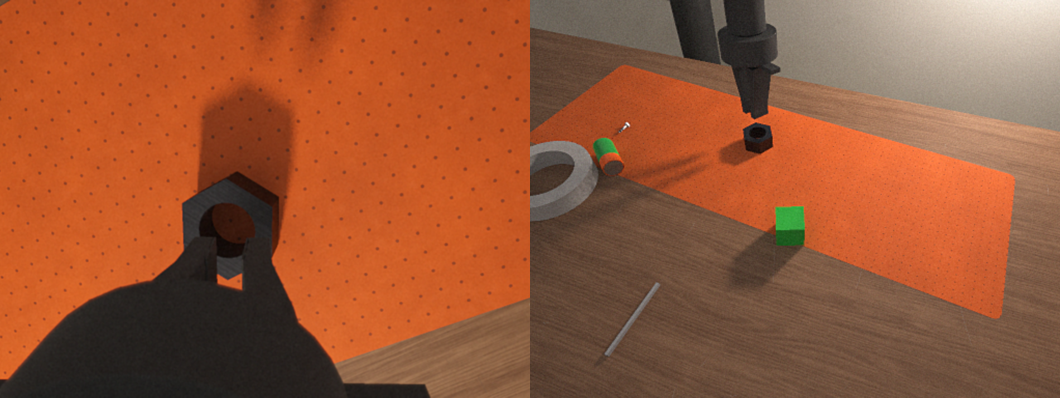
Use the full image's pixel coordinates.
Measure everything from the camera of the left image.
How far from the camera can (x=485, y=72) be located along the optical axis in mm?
184

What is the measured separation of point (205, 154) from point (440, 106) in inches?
4.08

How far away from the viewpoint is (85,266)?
23.5cm

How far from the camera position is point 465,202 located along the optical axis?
0.197m

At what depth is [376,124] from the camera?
7.72 inches

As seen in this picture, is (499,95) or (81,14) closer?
(499,95)

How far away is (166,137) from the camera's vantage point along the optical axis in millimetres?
213

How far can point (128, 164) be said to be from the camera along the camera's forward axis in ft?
0.718

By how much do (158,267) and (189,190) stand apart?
43 mm

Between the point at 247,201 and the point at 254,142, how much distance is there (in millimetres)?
30

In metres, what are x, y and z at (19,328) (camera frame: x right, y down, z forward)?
(-0.128, 0.067, 0.249)

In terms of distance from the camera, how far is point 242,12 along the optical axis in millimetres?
196

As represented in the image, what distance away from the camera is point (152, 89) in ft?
0.687

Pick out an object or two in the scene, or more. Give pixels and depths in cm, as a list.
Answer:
- nut (243, 196): 19.2 cm

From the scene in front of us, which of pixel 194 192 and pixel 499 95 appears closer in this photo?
pixel 499 95

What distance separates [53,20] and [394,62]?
5.91 inches

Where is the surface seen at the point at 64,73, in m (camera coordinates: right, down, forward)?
(-0.091, -0.057, 0.215)
